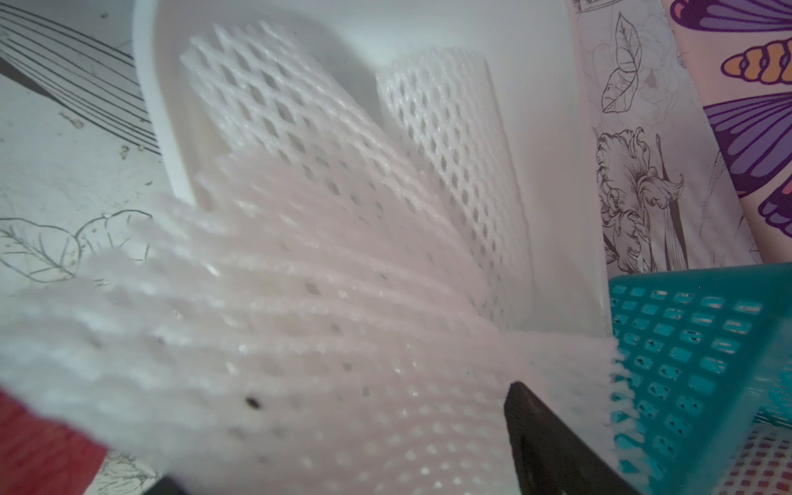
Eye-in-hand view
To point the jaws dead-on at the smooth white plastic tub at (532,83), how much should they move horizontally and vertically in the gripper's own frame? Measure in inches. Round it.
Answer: right 3 inches / up 4 inches
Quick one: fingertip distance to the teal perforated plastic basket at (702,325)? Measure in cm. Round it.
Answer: approx. 17 centimeters
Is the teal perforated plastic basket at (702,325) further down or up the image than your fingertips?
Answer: up
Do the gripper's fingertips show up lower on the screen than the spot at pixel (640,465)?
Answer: no
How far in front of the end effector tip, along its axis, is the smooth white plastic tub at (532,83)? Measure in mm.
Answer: approx. 91 millimeters
